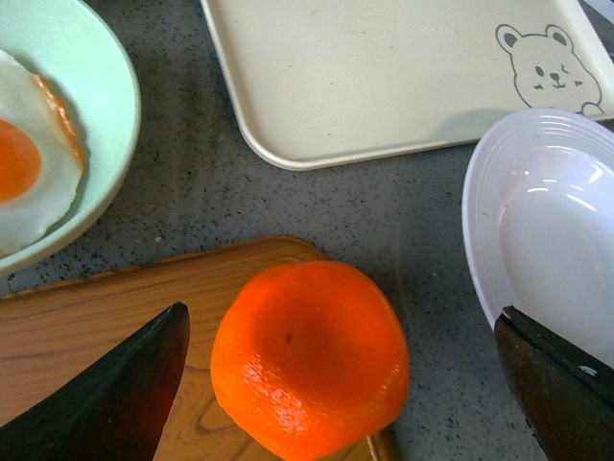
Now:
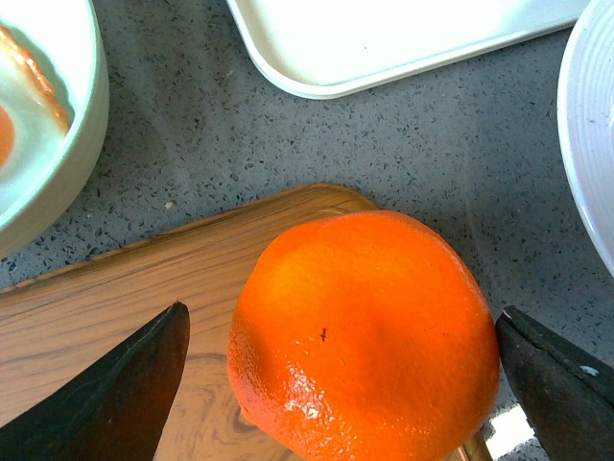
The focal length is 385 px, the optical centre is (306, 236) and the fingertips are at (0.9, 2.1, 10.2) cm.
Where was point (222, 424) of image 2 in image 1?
[186, 426]
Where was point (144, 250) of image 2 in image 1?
[136, 274]
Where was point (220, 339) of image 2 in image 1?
[192, 354]
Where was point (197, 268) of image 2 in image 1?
[180, 293]
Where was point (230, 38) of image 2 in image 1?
[224, 111]
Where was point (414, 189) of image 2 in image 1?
[357, 249]
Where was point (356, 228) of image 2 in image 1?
[317, 271]
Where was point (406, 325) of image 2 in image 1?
[345, 340]
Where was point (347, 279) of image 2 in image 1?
[308, 304]
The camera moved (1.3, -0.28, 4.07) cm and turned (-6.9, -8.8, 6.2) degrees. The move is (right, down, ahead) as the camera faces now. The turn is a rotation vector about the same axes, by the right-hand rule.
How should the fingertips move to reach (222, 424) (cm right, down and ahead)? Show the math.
Same point in image 1: (186, 426)
Lens distortion: small
Without the rotation = (186, 426) rotated by (6.9, 8.8, -6.2) degrees = (270, 374)
Shift in y = 374 - 424 = -50 px
Pixels from centre = 374 - 236 = 138 px
Depth = (focal length * move down - pixels from centre * move ahead) / shift = (385 * (-0.28) - 138 * 4.07) / (-50) = (-107.8 - 561.66) / (-50) = -669.46 / (-50) = 13.4 cm
Right of the camera = (x - centre x) * depth / focal length = (222 - 306) * 13.4 / 385 = -2.9 cm
Down from the camera = (y - centre y) * depth / focal length = (424 - 236) * 13.4 / 385 = 6.5 cm
Offset = (right, down, depth) - fingertips = (-2.9, 6.5, 13.4) - (0.9, 2.1, 10.2) = (-3.8, 4.4, 3.2) cm
Between the fingers? no
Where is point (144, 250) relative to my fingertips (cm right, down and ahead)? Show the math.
Same point in image 1: (136, 274)
Lens distortion: small
Without the rotation = (136, 274) rotated by (6.9, 8.8, -6.2) degrees = (206, 241)
Shift in x = 206 - 144 = 62 px
Pixels from centre = 206 - 306 = -100 px
Depth = (focal length * move right - pixels from centre * move ahead) / shift = (385 * 1.3 - (-100) * 4.07) / 62 = (500.5 - (-407)) / 62 = 907.5 / 62 = 14.6 cm
Right of the camera = (x - centre x) * depth / focal length = (144 - 306) * 14.6 / 385 = -6.1 cm
Down from the camera = (y - centre y) * depth / focal length = (250 - 236) * 14.6 / 385 = 0.5 cm
Offset = (right, down, depth) - fingertips = (-6.1, 0.5, 14.6) - (0.9, 2.1, 10.2) = (-7.0, -1.6, 4.4) cm
Between the fingers? no
